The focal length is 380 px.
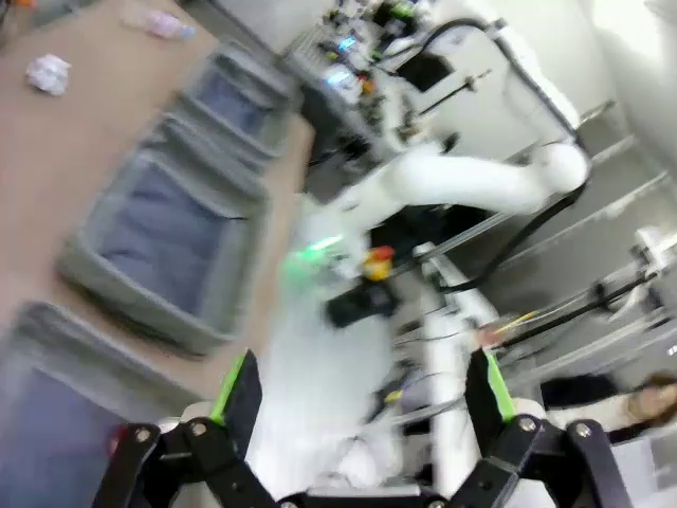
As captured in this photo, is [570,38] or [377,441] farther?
[570,38]

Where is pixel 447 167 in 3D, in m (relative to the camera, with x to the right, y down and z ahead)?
(0.226, -0.196, 0.777)

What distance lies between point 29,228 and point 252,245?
1.041 ft

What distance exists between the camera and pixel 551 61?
275.9cm

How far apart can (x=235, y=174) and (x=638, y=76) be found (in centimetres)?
310.7

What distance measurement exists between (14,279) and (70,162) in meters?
0.186

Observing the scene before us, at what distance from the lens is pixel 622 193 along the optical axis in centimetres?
261.1

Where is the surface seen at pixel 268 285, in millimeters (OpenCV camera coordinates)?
(-118, 40, 612)

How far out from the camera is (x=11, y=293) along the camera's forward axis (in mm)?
292

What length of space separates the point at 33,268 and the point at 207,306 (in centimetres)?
23.7

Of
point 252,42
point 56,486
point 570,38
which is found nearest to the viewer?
point 56,486

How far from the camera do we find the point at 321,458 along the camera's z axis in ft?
2.252

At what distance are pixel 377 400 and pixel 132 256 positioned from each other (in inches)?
26.82

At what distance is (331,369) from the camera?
2.740 ft

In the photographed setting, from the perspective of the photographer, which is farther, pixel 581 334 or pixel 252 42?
pixel 252 42

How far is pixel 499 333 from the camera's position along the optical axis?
1236mm

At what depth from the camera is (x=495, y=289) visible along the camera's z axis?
304.1 centimetres

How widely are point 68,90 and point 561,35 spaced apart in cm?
357.0

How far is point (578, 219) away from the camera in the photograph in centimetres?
279.1

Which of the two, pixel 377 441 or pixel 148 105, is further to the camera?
pixel 377 441

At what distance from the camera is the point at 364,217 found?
916mm

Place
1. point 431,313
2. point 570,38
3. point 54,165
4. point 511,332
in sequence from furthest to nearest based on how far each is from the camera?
point 570,38
point 511,332
point 431,313
point 54,165

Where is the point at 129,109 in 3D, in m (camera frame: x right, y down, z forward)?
(-0.345, -0.246, 0.528)
